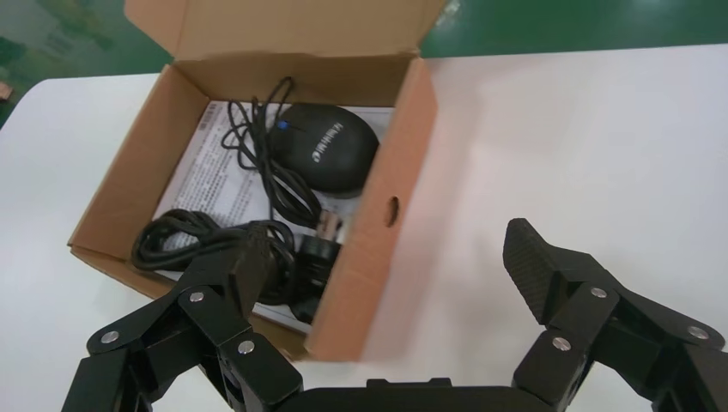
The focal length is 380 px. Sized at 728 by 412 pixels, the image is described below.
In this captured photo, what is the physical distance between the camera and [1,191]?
1.579 feet

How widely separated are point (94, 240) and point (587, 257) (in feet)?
1.119

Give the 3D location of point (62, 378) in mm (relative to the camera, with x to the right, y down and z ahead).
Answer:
(-262, 145, 320)

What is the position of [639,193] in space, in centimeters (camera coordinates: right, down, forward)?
(14.9, -0.9, 20.2)

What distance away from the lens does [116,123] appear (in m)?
0.429

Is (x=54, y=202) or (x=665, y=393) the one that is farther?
(x=54, y=202)

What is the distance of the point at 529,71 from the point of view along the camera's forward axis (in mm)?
251

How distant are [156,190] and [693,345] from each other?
37.4cm

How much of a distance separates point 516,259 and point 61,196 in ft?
1.628

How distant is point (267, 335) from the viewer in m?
0.227

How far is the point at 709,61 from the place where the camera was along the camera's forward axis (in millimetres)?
210

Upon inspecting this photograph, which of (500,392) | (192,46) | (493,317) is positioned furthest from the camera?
(192,46)

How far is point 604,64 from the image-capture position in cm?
23.2

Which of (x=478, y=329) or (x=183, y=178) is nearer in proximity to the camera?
(x=478, y=329)

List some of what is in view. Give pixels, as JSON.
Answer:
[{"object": "cord", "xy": [189, 241]}]

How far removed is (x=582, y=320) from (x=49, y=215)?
1.725ft

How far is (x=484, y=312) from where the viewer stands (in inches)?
8.46

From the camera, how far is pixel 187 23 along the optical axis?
32.3cm
